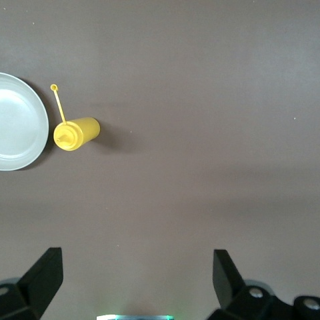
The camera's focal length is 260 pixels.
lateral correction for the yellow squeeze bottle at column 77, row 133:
11.3 cm left
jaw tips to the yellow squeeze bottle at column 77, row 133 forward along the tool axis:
26.0 cm
